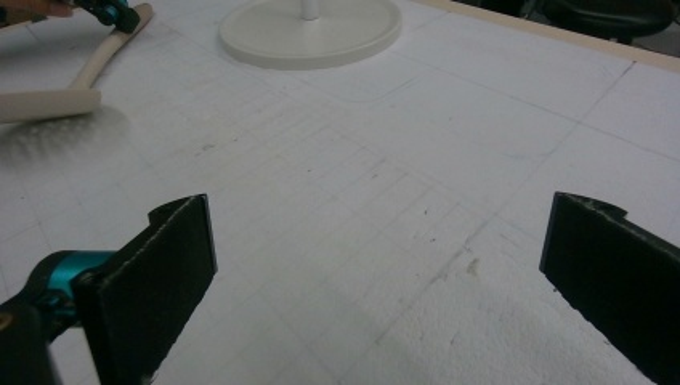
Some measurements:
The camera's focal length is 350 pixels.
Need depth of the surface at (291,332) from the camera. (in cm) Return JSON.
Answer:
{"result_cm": 16.0}
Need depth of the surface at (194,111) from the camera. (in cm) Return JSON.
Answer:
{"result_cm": 29.4}
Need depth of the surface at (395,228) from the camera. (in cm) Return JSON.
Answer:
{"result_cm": 19.8}
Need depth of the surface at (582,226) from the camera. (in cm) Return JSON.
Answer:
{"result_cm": 8.2}
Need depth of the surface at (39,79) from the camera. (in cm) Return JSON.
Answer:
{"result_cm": 34.9}
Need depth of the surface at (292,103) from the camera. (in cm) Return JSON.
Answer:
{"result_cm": 29.5}
